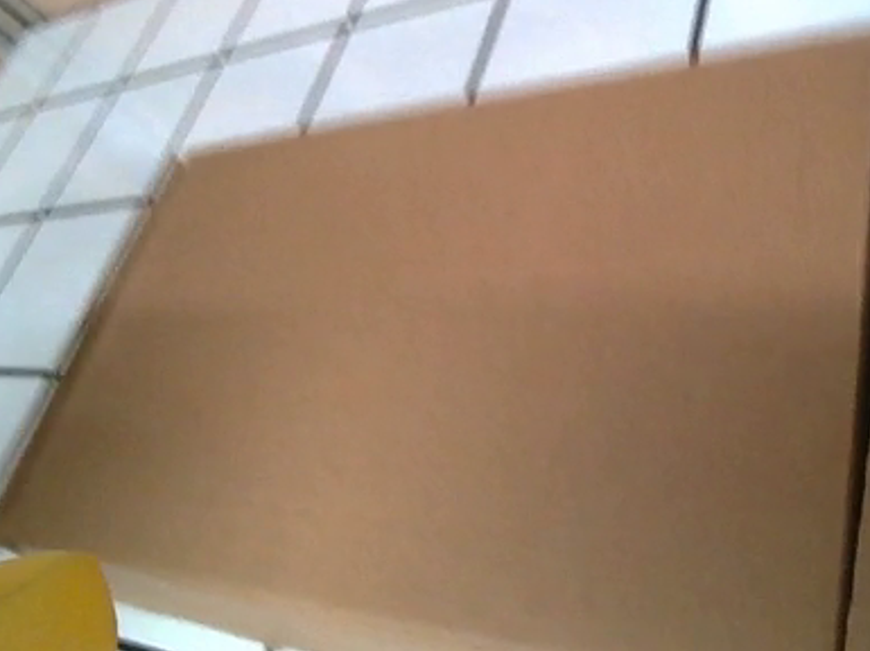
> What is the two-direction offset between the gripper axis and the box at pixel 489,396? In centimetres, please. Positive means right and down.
-1.3, 5.4
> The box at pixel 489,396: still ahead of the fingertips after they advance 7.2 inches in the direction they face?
no
